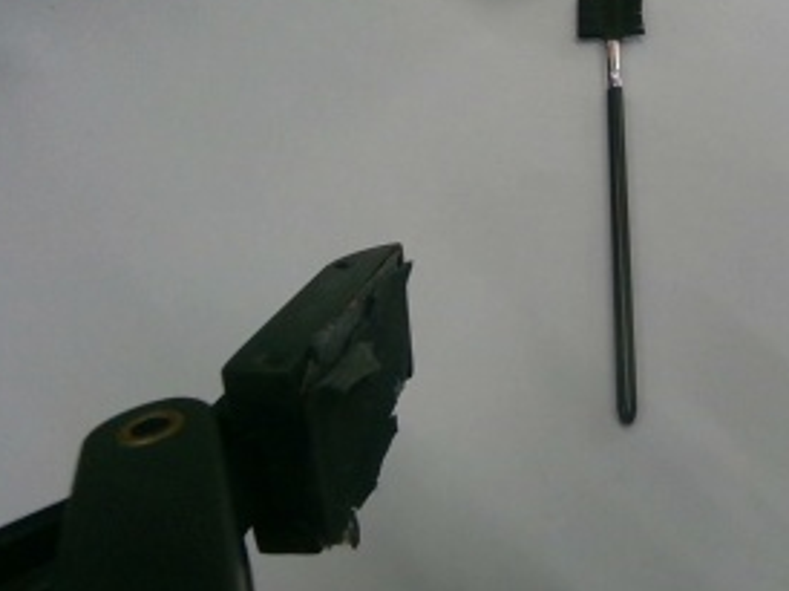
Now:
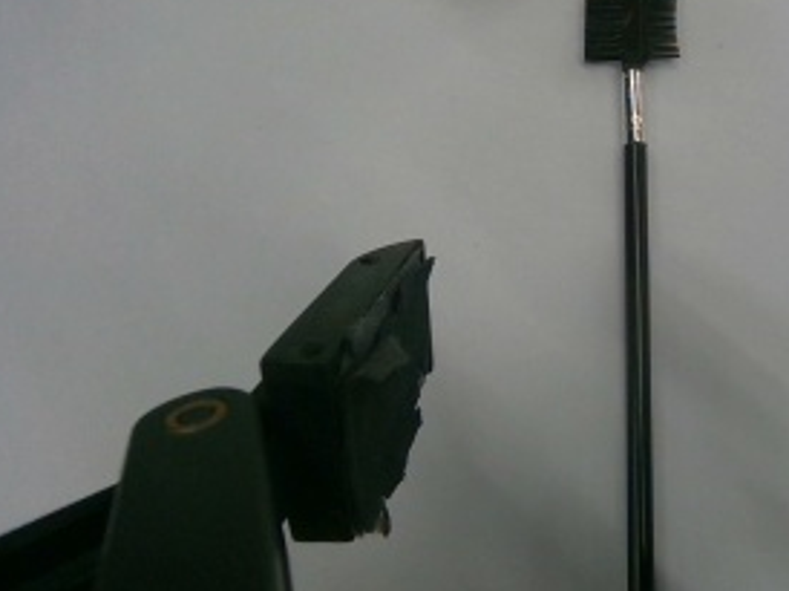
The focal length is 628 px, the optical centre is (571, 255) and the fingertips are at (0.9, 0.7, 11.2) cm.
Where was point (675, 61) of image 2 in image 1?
[642, 38]
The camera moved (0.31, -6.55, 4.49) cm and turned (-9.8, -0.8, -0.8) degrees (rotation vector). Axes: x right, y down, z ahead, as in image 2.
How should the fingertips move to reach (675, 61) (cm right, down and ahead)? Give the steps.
Same point in image 1: (642, 38)
Lens distortion: small
With the camera's turn undone = (642, 38) rotated by (9.8, 0.8, 0.8) degrees = (661, -90)
Parallax in y = -90 - 61 = -151 px
Pixels from centre = -90 - 255 = -345 px
Depth = (focal length * move down - pixels from centre * move ahead) / parallax = (628 * (-6.55) - (-345) * 4.49) / (-151) = (-4113.4 - (-1549.05)) / (-151) = -2564.35 / (-151) = 17.0 cm
Right of the camera = (x - centre x) * depth / focal length = (675 - 571) * 17.0 / 628 = 2.8 cm
Down from the camera = (y - centre y) * depth / focal length = (61 - 255) * 17.0 / 628 = -5.3 cm
From the fingertips = (right, down, depth) - fingertips = (2.8, -5.3, 17.0) - (0.9, 0.7, 11.2) = (1.9, -6.0, 5.8) cm
Would the fingertips close on that exact spot? no
